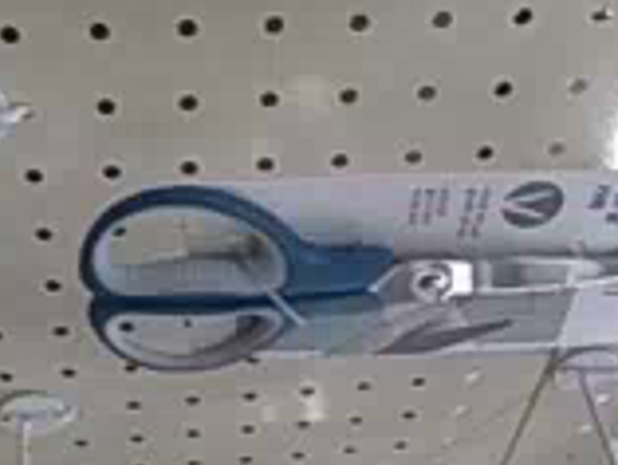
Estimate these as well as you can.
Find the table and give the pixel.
I can't spot any table.

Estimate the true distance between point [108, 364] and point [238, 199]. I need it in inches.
Around 7 inches

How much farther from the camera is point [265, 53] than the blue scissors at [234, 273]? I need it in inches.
Around 2 inches

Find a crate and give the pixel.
The camera can't see the crate from here.

